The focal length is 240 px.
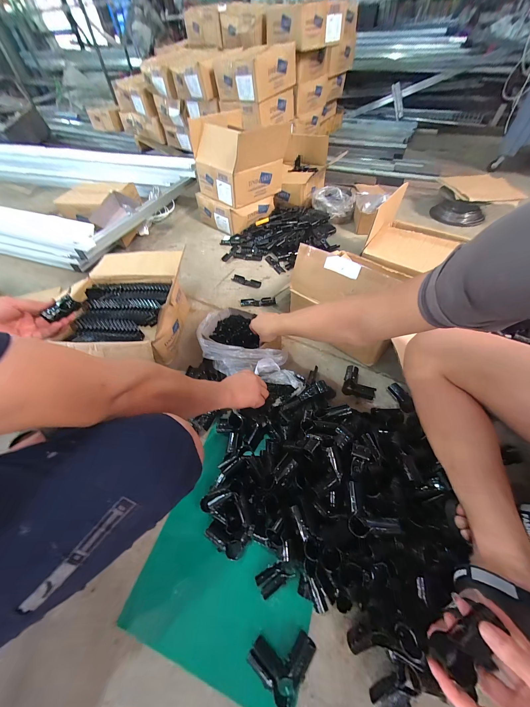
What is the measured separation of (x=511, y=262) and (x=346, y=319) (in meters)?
0.21

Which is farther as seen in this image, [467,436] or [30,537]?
[467,436]

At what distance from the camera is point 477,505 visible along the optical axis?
0.42 m

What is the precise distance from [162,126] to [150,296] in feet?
4.74

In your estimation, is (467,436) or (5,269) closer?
(467,436)

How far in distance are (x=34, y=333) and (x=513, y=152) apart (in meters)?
2.42

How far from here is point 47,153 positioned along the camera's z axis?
1.47 meters

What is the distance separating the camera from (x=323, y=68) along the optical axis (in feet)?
4.42

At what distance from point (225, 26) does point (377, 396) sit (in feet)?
6.85

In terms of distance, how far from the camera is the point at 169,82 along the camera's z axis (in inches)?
51.46

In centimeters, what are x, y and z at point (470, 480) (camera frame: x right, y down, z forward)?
(36.9, 22.8, 43.4)

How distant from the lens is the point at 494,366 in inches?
17.86

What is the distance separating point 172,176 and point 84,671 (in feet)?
5.70

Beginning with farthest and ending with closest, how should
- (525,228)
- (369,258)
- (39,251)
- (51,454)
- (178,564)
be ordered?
(39,251) → (369,258) → (178,564) → (51,454) → (525,228)

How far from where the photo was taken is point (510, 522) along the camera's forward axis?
0.39 meters

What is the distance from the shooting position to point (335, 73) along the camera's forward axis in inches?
59.45

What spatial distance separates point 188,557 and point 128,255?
892 mm

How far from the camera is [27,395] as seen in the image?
21.8 cm

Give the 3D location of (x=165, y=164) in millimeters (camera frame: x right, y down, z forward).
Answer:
(-532, -1007, 1290)

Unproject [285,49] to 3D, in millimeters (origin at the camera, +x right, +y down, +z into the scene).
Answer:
(97, -1448, 1153)

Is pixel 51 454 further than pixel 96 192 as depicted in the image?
No

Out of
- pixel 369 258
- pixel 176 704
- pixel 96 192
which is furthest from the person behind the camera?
pixel 96 192

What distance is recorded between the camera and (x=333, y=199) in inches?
45.39
